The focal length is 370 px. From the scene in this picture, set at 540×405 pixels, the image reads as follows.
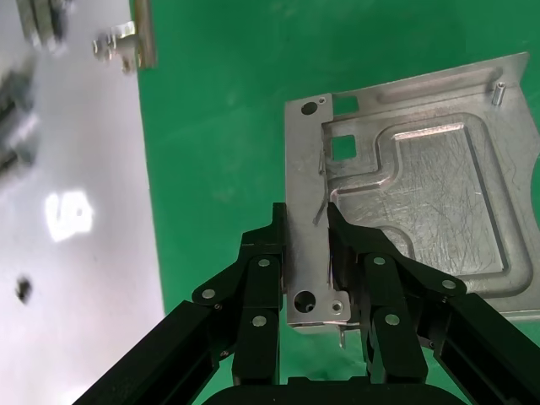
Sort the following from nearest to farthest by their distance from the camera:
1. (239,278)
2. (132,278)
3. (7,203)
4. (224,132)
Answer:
1. (239,278)
2. (224,132)
3. (132,278)
4. (7,203)

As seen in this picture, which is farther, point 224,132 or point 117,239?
point 117,239

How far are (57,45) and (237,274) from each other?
589 millimetres

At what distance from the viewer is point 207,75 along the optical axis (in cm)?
30.6

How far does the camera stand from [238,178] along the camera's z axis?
0.282 metres

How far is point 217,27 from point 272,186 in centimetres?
14.6

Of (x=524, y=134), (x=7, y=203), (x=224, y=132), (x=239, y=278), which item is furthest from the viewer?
(x=7, y=203)

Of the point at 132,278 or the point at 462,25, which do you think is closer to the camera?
the point at 462,25

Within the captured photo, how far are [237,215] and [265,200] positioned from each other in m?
0.025

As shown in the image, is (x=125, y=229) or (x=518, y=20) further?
(x=125, y=229)

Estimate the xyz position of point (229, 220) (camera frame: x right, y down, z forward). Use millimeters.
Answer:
(-31, 14, 281)

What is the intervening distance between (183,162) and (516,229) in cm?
23.6

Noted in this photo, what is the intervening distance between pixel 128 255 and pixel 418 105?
0.389 metres

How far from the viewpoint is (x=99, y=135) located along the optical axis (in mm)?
502

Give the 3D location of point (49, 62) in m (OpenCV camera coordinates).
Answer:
(-0.333, -0.212, 0.563)

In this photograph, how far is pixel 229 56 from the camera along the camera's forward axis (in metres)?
0.298

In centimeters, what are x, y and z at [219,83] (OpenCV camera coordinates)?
(-4.0, -9.6, 29.9)

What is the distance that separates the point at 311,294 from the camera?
14.4cm

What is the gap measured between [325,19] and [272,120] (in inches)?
3.22

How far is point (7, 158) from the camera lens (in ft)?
1.860

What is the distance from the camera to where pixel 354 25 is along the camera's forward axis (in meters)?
0.257

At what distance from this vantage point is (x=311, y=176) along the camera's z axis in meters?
0.170

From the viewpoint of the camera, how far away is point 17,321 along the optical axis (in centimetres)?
55.9
